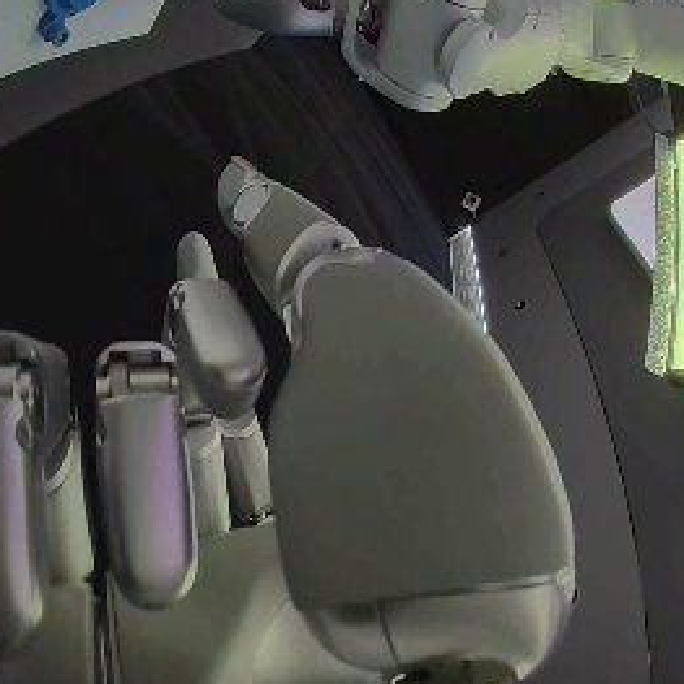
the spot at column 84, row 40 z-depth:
22 cm
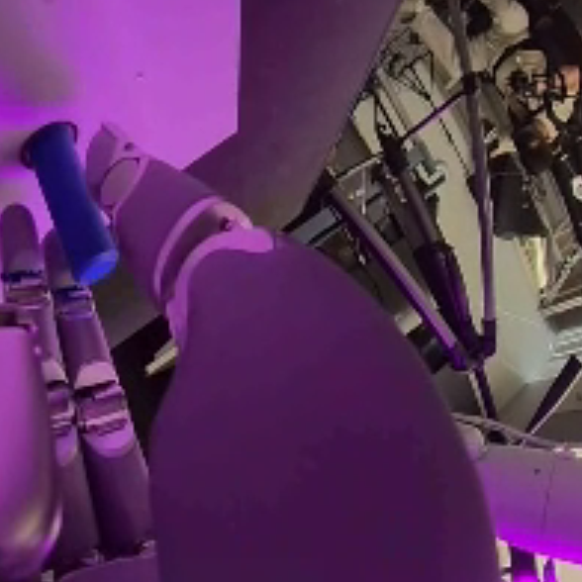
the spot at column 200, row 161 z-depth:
24 cm
